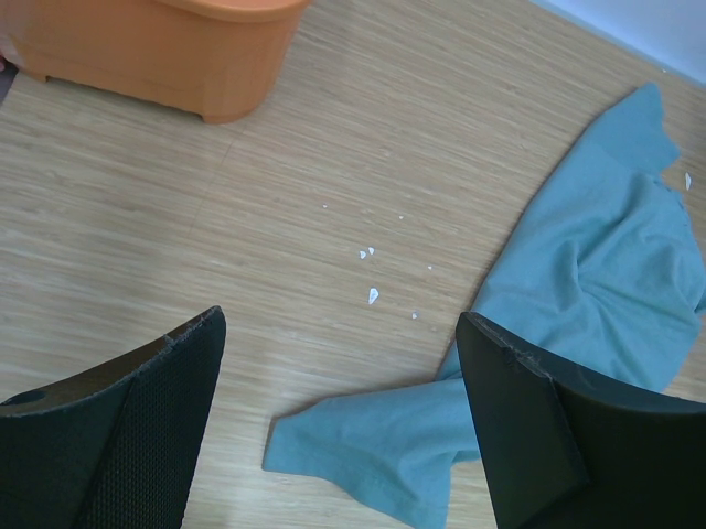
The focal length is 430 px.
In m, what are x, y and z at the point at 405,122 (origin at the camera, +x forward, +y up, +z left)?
(0.481, 0.160, -0.057)

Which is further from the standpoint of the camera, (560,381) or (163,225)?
(163,225)

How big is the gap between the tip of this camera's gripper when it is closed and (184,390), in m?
0.057

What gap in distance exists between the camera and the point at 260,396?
0.363 meters

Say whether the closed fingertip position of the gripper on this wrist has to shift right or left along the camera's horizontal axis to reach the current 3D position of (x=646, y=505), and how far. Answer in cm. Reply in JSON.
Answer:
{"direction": "right", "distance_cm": 4.6}

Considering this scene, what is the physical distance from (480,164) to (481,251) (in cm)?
10.7

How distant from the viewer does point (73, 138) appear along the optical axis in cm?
36.2

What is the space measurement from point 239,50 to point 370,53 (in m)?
0.230

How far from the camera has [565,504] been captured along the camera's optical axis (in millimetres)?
79

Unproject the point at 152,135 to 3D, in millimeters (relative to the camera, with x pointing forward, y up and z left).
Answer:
(385, 118, 180)

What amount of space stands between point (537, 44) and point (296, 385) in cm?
55.0

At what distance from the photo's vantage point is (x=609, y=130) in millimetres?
573

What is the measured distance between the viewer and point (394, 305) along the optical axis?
423mm

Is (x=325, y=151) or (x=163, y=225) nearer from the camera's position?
(x=163, y=225)

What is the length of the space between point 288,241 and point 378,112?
183 mm

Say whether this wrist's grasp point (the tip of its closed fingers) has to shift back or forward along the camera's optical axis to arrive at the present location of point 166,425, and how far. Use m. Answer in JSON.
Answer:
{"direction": "back", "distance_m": 0.049}

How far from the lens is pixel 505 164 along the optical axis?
0.515m

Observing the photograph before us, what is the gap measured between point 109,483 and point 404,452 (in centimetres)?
30.1

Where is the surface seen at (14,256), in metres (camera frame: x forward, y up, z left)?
(0.328, 0.008, 0.260)

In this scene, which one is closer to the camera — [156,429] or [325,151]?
[156,429]

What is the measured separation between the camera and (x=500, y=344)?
0.111 m

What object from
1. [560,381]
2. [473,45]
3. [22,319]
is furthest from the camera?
[473,45]

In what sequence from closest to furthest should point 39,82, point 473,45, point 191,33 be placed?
point 191,33 < point 39,82 < point 473,45

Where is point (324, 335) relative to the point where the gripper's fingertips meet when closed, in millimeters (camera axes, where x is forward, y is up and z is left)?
(244, -44, 23)

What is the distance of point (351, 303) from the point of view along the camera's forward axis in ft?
1.342

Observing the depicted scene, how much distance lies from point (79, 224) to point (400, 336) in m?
0.295

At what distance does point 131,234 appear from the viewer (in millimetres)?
360
